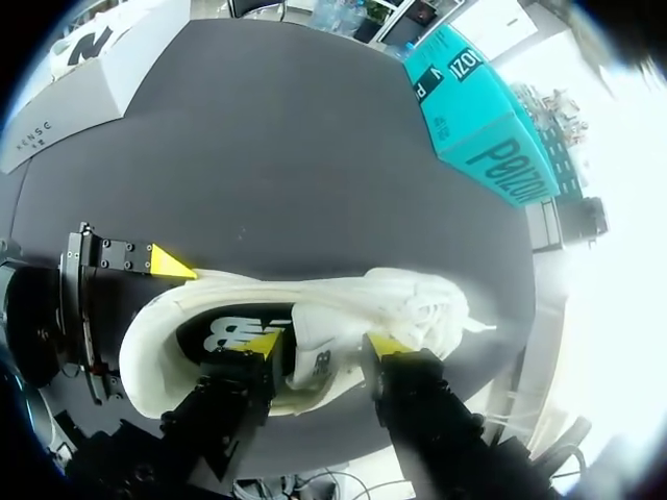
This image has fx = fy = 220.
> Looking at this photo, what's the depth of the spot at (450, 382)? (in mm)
253
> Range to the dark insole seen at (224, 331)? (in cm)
12.9
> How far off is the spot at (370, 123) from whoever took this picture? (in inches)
10.0
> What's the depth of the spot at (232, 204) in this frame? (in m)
0.179
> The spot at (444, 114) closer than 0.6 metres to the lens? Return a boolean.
true
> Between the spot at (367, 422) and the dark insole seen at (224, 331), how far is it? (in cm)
19.6
